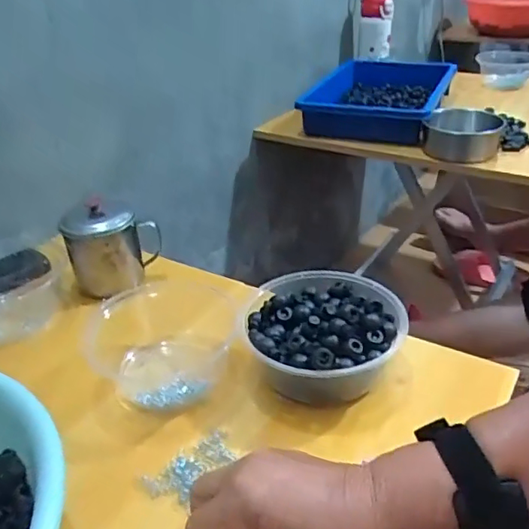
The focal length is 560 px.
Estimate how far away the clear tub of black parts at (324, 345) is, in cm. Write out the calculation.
Opposite edges: (242, 330), (408, 330)
True size ≈ 14.8 cm
Apparent size = 408 - 242 = 166 px
Depth = focal length × true size / apparent size = 560 × 14.8 / 166 = 49.9 cm
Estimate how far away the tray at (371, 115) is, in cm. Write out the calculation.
Opposite edges: (295, 101), (439, 105)
True size ≈ 28.3 cm
Apparent size = √((439 - 295)² + (105 - 101)²) = 144 px
Depth = focal length × true size / apparent size = 560 × 28.3 / 144 = 110.1 cm
